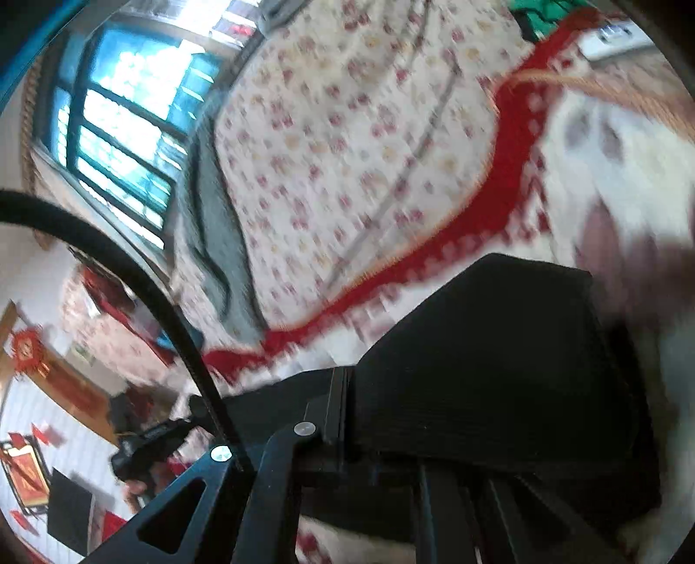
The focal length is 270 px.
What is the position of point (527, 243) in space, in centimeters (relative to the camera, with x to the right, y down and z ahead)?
(18.0, -6.6, 22.3)

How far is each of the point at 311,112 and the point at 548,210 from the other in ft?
1.440

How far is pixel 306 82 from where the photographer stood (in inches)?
14.24

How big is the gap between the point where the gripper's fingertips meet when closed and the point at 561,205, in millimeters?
209

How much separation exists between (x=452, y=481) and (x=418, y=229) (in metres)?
0.400

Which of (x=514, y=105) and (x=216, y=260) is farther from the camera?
(x=216, y=260)

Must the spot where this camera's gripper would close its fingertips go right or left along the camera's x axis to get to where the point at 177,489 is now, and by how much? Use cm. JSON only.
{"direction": "left", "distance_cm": 4.6}

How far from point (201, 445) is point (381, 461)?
0.870 meters

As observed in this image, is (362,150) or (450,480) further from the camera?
(362,150)

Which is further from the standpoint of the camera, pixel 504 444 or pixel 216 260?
pixel 216 260

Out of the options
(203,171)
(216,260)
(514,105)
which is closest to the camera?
(514,105)

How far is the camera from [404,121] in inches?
13.37

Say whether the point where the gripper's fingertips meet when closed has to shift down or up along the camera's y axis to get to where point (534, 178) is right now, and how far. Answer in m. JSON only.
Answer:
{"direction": "up", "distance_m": 0.163}

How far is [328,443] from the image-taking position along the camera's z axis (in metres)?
0.075

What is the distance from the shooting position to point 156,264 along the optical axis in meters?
1.078

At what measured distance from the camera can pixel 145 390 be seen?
1.392 meters

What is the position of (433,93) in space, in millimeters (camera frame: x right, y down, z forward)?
(125, -320, 289)

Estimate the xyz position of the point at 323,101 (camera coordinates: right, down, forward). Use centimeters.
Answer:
(-4.7, -38.0, 38.3)

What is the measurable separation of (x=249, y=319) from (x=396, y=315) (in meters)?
0.509

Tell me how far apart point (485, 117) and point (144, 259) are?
1.447 m

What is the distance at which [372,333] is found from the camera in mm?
332

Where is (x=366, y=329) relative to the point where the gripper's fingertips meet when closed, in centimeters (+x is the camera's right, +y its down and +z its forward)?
(2.1, -0.9, 22.1)

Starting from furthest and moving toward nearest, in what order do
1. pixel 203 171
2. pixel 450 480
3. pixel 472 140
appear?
pixel 203 171, pixel 472 140, pixel 450 480

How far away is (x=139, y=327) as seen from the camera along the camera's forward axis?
1017 mm

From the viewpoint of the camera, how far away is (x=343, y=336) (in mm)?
381

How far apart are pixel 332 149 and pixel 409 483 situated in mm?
520

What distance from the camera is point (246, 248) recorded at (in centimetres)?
66.0
